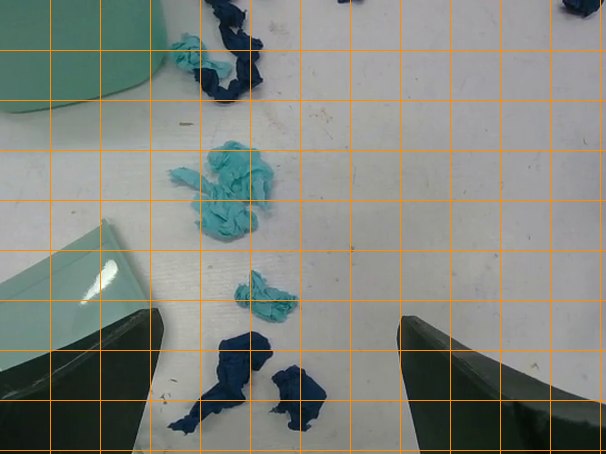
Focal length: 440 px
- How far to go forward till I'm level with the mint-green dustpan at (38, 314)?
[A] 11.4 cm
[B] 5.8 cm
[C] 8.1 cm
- [A] 11.4 cm
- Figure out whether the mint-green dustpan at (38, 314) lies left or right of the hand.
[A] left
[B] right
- [A] left
